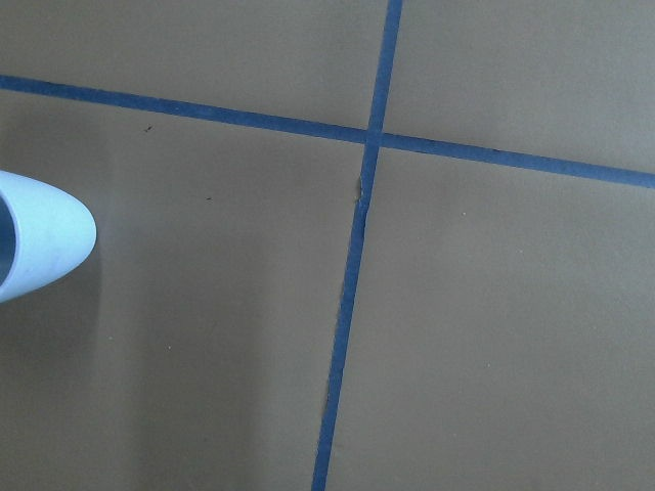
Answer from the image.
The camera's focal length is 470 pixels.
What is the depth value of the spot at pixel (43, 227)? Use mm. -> About 253 mm.
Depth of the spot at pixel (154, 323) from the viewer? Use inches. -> Close to 13.5 in.
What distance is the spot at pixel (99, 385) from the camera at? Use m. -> Estimated at 0.345 m.
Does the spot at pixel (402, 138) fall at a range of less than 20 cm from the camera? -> no
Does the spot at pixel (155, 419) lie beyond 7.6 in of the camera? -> yes
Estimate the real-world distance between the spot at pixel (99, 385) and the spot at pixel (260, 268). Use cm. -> 14.6 cm or so.
